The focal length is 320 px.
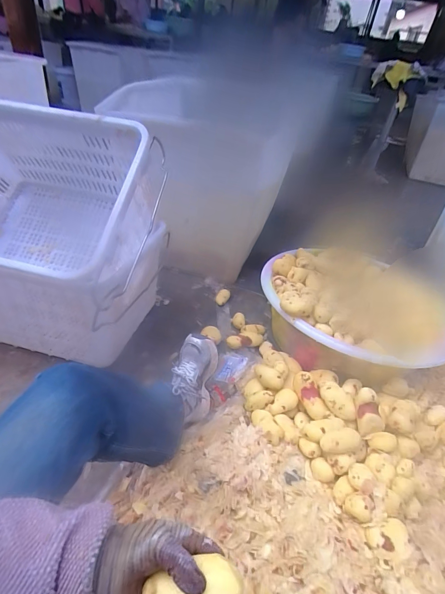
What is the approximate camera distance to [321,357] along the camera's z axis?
3.424ft

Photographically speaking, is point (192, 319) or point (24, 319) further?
point (192, 319)

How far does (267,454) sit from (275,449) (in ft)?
0.10

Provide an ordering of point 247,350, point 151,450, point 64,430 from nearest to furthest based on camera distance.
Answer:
point 64,430
point 151,450
point 247,350

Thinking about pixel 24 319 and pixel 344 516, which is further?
pixel 24 319

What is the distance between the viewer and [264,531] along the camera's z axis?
0.69m

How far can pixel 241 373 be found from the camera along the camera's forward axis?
1.05 metres

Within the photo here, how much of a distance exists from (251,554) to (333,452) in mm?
297

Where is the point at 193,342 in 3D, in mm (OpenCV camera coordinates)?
(-75, 116, 831)

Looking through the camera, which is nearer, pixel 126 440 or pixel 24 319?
pixel 126 440

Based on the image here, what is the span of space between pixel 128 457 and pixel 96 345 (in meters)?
0.41

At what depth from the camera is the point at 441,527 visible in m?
0.73

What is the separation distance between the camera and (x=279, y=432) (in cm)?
86.4

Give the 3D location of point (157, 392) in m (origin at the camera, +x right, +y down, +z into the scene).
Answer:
(-0.144, 0.213, 0.718)

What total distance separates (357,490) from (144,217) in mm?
889

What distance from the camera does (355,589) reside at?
0.57 metres

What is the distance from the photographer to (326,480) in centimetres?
80.8

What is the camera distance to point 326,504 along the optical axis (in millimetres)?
734

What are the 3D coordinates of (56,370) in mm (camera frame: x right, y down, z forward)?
(-243, 107, 472)

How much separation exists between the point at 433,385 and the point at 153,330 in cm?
101.1

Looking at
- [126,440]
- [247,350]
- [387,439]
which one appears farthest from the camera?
[247,350]

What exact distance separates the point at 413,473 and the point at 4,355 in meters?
1.18

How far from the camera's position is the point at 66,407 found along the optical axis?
42.4cm
